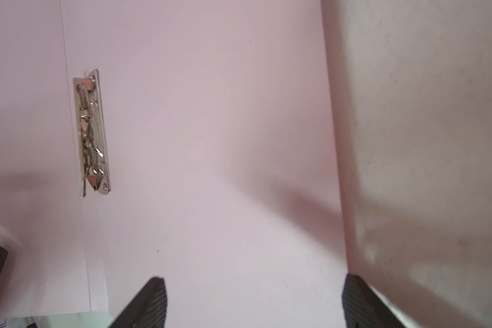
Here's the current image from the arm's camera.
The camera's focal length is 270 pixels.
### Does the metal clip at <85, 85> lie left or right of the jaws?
Should be left.

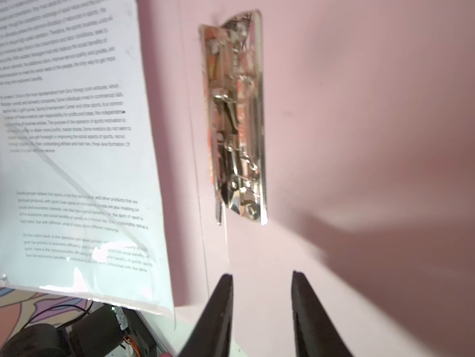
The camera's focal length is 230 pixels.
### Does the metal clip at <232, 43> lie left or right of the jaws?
Should be left.

